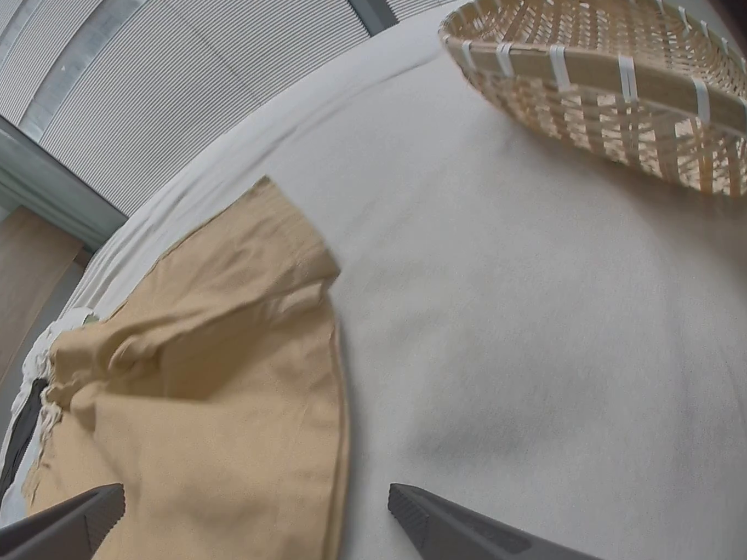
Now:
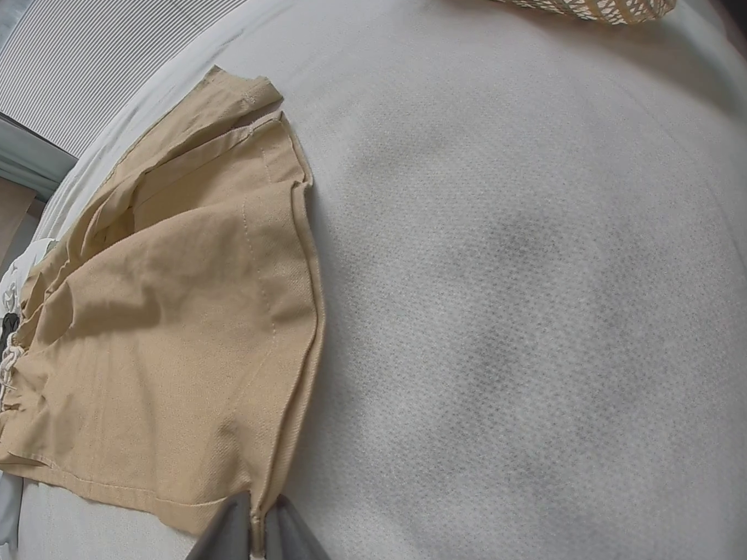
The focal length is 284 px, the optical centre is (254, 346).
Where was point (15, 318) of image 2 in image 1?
[45, 382]
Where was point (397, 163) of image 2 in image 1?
[458, 457]
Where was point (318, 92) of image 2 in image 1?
[381, 279]
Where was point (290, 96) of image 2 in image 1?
[348, 271]
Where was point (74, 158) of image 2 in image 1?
[123, 217]
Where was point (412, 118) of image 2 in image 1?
[489, 387]
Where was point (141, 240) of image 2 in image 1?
[171, 450]
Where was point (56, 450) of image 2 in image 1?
out of view
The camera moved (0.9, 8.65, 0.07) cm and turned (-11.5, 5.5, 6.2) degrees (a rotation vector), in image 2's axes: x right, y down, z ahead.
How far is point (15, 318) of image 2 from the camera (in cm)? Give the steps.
Same point in image 1: (45, 382)
Lens distortion: too large to triangulate
Estimated depth ≈ 47.0 cm
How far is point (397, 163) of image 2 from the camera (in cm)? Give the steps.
Same point in image 1: (458, 457)
Lens distortion: too large to triangulate
Estimated depth ≈ 9.4 cm
